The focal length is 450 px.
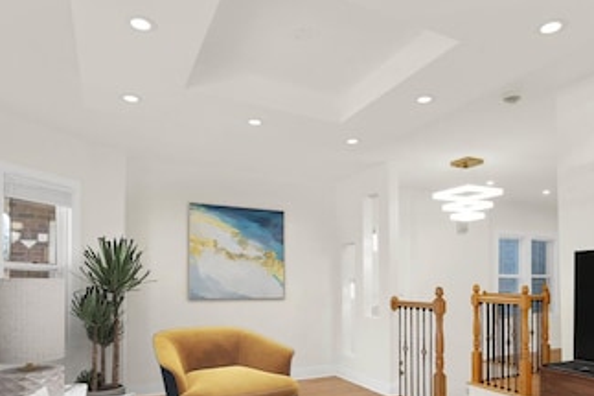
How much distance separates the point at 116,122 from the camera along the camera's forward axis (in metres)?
4.00

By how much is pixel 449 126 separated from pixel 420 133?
287 millimetres

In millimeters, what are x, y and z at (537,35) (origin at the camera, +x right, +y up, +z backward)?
(1287, 830, -2496)

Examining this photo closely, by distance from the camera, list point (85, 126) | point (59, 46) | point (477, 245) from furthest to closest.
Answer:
point (477, 245), point (85, 126), point (59, 46)

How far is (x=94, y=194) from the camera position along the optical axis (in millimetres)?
4462

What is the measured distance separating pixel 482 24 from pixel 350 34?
783 mm

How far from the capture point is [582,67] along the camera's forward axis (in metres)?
2.89

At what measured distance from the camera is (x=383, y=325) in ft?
16.3

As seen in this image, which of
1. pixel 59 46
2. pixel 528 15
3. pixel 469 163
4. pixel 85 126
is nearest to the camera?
pixel 528 15

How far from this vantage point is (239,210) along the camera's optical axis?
5.47 m

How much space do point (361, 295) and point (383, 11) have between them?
376cm

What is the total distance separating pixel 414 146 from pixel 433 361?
92.8 inches

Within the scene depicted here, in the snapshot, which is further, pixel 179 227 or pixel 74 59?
pixel 179 227

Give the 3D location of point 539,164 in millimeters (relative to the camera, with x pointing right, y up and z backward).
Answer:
(2824, 344, -5203)

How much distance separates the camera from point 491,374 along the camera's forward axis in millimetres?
5731

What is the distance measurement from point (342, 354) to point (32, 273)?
3.59m

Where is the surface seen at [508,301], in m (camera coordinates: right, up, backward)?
(2.20, -1.08, -4.45)

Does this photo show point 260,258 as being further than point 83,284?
Yes

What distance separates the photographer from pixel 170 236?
5.10m

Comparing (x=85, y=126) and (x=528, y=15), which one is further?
(x=85, y=126)

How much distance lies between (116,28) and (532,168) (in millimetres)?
4701

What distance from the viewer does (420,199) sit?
677cm

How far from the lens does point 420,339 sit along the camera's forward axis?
4707 millimetres
